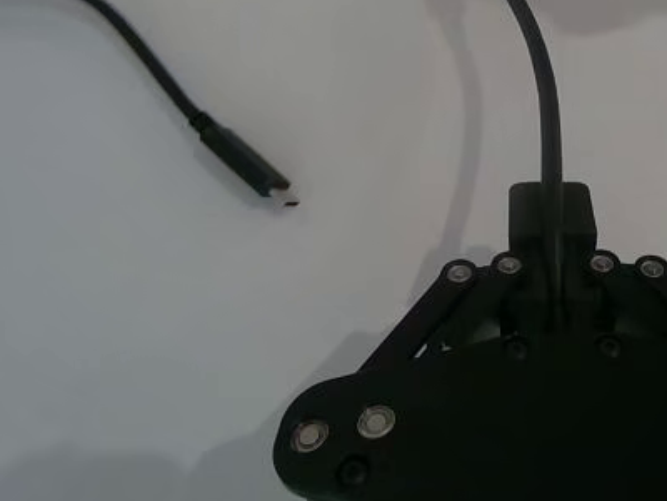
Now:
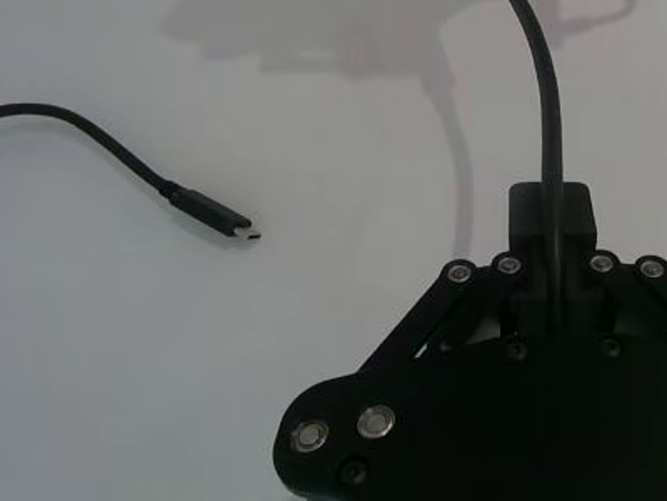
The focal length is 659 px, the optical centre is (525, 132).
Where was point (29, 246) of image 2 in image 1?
[22, 149]
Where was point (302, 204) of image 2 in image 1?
[354, 175]
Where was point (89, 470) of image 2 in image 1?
[42, 446]
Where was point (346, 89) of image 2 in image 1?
[427, 49]
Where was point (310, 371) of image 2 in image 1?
hidden
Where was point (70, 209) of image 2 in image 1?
[79, 116]
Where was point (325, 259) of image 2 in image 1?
[371, 249]
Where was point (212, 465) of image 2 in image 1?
[193, 474]
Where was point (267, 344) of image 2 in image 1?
[285, 338]
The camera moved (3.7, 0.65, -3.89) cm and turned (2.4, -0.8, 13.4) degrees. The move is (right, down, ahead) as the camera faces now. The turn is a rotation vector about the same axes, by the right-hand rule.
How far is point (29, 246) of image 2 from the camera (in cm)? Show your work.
Same point in image 1: (22, 149)
Lens distortion: too large to triangulate
Depth by eye ≈ 23.2 cm
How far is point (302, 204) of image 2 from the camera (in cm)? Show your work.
Same point in image 1: (354, 175)
Lens distortion: small
Without the rotation = (354, 175) rotated by (-2.4, 0.8, -13.4) degrees = (381, 240)
Shift in x = 381 - 302 = 79 px
Pixels from centre = 381 - 525 = -144 px
Depth = (focal length * move right - pixels from centre * move ahead) / shift = (659 * 3.7 - (-144) * (-3.89)) / 79 = (2438.3 - 560.16) / 79 = 1878.14 / 79 = 23.8 cm
